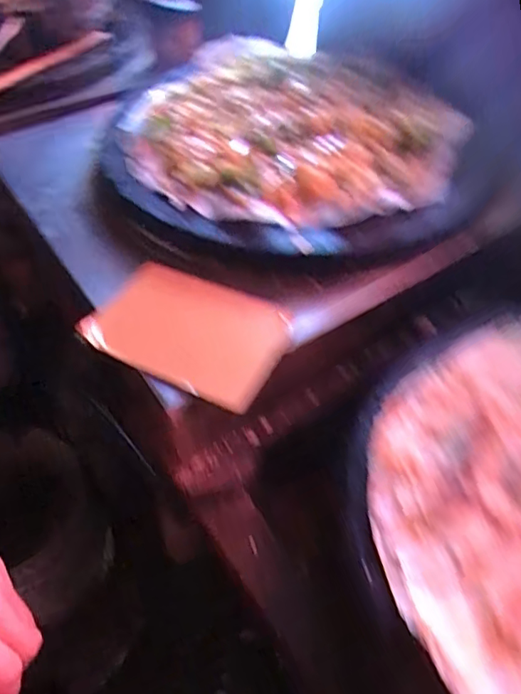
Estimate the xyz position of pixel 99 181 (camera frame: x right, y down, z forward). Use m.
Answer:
(-0.152, -0.156, 0.506)

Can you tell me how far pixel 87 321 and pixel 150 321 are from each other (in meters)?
0.047

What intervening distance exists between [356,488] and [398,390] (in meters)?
0.082

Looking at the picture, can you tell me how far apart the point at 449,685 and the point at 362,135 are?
461mm

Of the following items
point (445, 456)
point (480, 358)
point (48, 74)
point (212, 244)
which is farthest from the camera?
point (48, 74)

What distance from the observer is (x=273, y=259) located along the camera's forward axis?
1.456 feet

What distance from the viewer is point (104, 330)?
1.326 feet

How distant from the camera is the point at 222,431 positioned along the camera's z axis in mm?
429

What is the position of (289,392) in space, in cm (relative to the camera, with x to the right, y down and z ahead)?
(2.4, 3.8, 44.7)

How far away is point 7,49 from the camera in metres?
0.830

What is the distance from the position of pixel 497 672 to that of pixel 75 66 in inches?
33.40

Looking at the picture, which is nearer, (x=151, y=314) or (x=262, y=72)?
(x=151, y=314)

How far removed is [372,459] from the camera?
14.09 inches

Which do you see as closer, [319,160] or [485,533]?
[485,533]

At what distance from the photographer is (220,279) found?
449mm

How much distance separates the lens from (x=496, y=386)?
386 millimetres

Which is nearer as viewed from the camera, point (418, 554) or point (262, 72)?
point (418, 554)

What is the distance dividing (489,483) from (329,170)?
30.2 centimetres

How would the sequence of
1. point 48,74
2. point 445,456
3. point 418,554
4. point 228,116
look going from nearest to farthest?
point 418,554
point 445,456
point 228,116
point 48,74

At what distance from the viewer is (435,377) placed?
1.288ft

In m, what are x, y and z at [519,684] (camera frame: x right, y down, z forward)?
(0.127, 0.166, 0.264)

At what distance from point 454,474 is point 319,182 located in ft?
0.917

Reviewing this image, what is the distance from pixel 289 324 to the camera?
1.351ft
